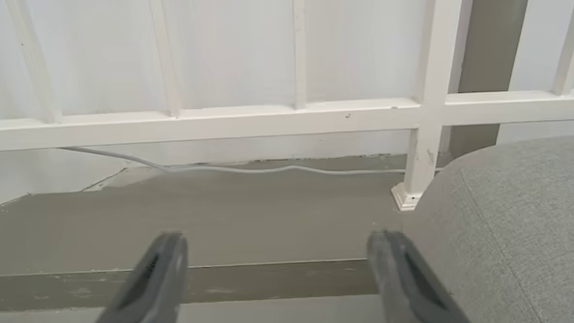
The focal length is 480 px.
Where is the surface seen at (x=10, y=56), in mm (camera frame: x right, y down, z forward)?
(-489, -186, 833)

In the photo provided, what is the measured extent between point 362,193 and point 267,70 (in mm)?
318

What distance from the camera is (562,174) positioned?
0.391 m

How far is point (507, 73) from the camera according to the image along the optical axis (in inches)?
36.64

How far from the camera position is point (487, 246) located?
0.360 metres

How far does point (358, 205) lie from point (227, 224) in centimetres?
23.2

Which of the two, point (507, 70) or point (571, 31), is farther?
point (507, 70)

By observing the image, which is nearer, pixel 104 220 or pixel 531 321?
pixel 531 321

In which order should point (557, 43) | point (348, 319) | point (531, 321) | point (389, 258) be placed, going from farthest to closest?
point (557, 43) > point (348, 319) > point (531, 321) > point (389, 258)

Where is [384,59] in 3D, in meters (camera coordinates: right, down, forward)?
(0.193, -0.200, 0.974)

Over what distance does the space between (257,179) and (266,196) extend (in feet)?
0.217

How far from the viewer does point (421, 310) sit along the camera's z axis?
0.266 ft

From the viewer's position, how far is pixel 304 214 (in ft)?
2.681

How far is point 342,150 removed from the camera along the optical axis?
998mm

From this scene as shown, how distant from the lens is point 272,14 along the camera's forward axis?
36.50 inches

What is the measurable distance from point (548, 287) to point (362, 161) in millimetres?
680

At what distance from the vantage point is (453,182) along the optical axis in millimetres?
447

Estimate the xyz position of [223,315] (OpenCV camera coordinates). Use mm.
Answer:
(-95, 237, 707)

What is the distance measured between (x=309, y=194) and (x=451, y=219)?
1.547 ft

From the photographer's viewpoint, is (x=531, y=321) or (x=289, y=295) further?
(x=289, y=295)

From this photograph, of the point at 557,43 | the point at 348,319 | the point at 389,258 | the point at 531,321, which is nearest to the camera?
the point at 389,258

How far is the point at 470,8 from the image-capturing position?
93.5cm

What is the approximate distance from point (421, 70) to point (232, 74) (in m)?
0.396
